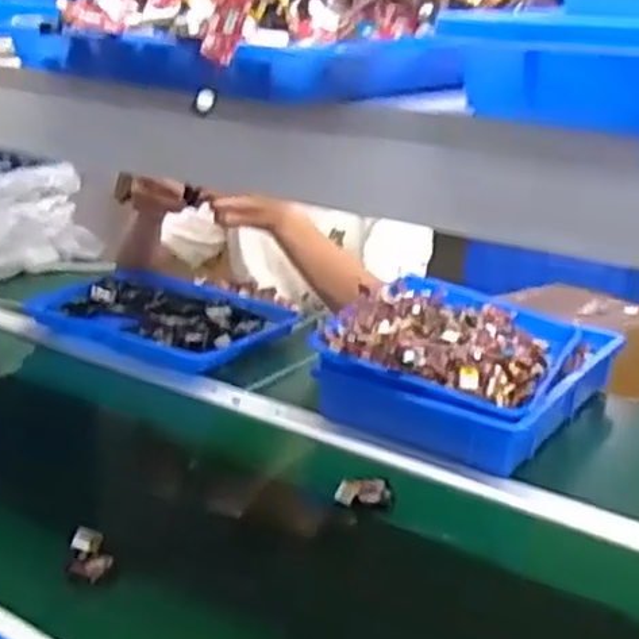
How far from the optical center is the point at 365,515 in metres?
0.888

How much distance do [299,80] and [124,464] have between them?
0.945 m

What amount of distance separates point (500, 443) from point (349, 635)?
25.6 centimetres

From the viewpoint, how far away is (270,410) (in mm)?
1057

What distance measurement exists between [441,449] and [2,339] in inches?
30.03

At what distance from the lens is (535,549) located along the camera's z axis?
83.7 centimetres

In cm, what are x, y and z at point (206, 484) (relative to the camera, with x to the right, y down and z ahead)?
(-15.9, 22.5, 130.1)

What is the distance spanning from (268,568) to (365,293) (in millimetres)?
419

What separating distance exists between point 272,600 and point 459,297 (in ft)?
1.749

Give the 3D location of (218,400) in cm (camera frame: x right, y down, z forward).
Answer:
(-11.7, 9.1, 106.5)

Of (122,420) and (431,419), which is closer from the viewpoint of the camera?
(431,419)

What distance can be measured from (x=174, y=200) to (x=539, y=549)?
2.012ft

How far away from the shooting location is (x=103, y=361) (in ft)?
3.732

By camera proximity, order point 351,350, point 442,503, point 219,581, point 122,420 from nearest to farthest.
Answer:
point 219,581
point 442,503
point 351,350
point 122,420

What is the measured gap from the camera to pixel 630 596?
31.60 inches

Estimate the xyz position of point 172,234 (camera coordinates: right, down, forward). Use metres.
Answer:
(-0.223, -0.129, 1.384)

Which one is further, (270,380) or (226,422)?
(226,422)

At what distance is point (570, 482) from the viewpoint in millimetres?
1057

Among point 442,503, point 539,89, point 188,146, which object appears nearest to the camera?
point 539,89

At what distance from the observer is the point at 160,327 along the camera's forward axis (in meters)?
1.162

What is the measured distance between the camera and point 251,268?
1.375 m

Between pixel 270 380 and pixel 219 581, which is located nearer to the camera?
pixel 219 581

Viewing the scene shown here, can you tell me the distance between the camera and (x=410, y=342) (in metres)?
1.019
